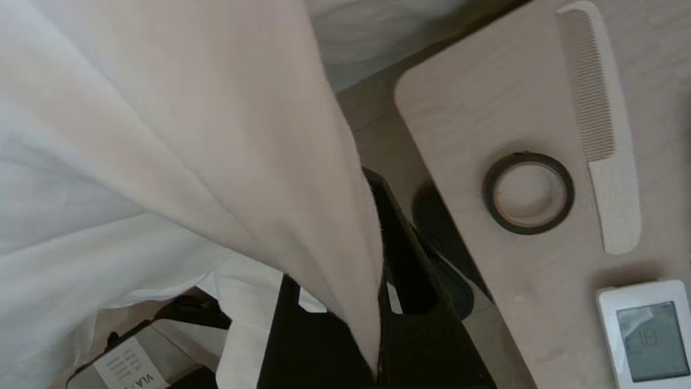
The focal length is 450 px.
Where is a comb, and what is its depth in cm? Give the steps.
Position in the image: (599, 128)
Edges: (578, 2), (628, 252)
Size in the image = √((628 - 578)² + (252 - 2)²) = 255 px
Physical size ≈ 18.1 cm
Distance from the camera = focal length · physical size / size in the image = 450 · 18.1 / 255 = 31.9 cm
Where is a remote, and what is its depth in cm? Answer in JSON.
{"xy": [657, 352], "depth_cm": 33.2}
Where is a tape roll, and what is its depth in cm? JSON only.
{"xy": [527, 192], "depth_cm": 32.5}
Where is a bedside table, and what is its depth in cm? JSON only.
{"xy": [492, 86], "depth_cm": 31.8}
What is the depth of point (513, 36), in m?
0.310
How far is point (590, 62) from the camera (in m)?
0.307
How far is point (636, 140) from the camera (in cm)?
31.0
